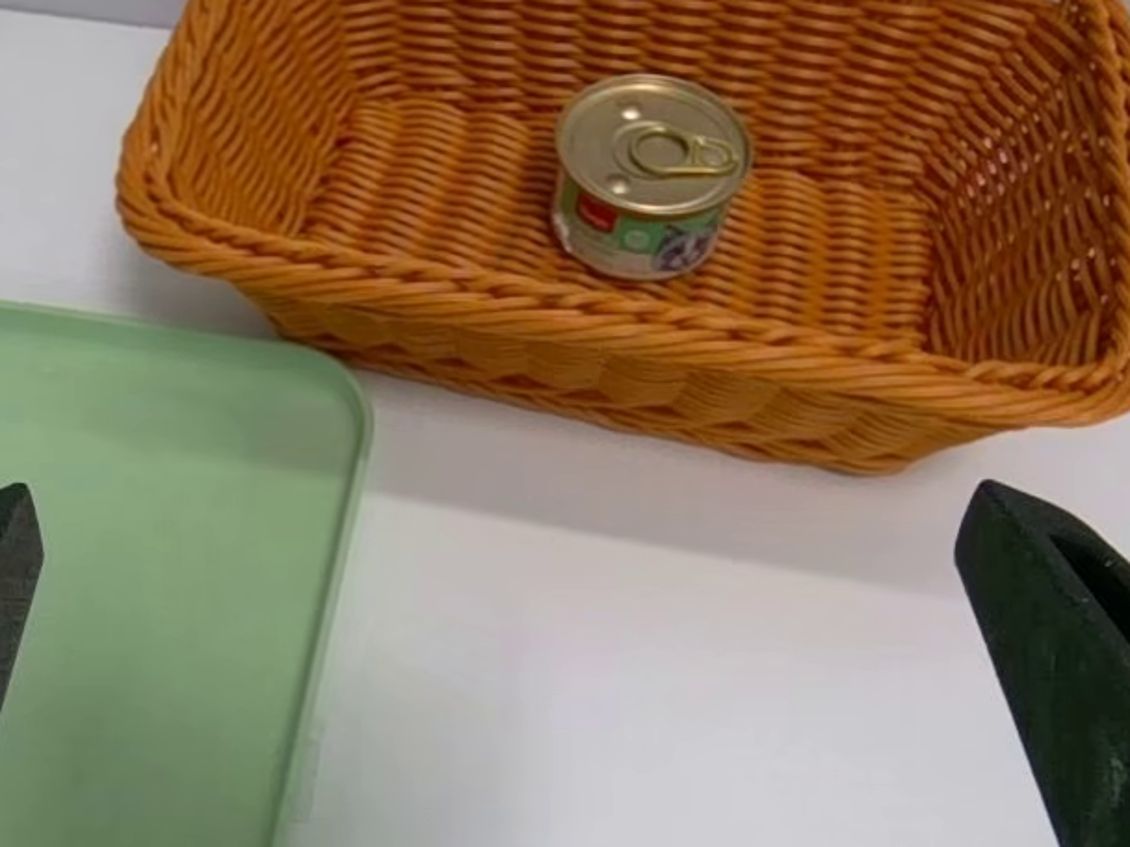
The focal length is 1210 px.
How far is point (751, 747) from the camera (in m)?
0.356
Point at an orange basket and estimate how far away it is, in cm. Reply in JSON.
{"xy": [1106, 290], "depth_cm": 34.0}
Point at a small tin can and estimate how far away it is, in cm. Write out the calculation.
Position in the image: (651, 175)
Endpoints: (558, 173), (743, 183)
Size in pixels = √((743 - 558)² + (183 - 173)²) = 185 px
True size ≈ 6.2 cm
Distance = focal length × true size / size in pixels = 1210 × 6.2 / 185 = 40.6 cm
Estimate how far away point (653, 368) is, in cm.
35.5
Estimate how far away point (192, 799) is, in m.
0.344
